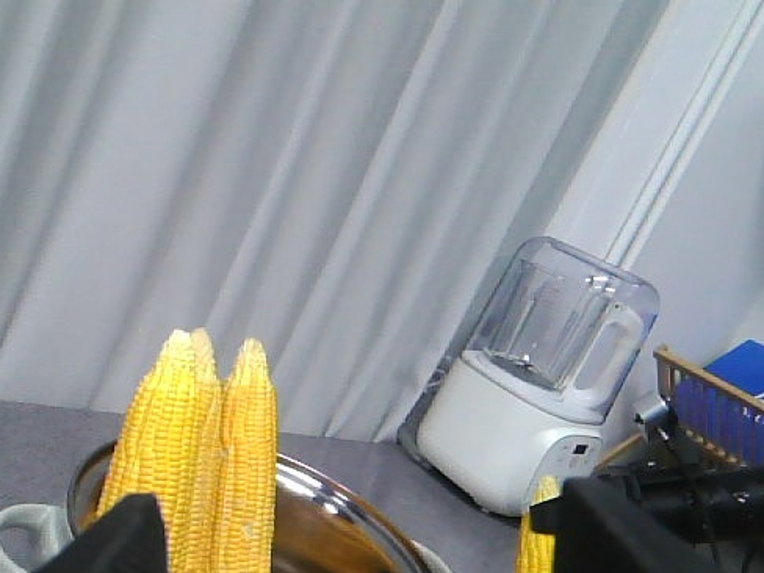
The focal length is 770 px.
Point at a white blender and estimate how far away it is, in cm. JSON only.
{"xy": [522, 403], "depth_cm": 100.0}
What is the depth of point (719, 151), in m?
1.227
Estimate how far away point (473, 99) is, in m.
0.901
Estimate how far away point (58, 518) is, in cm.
40.9
